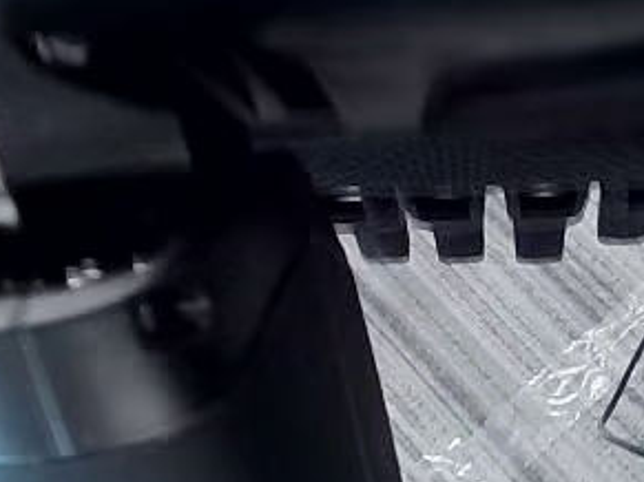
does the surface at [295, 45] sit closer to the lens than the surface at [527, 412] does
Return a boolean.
true
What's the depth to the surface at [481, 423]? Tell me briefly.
Its depth is about 606 millimetres.
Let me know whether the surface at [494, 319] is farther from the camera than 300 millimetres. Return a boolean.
true
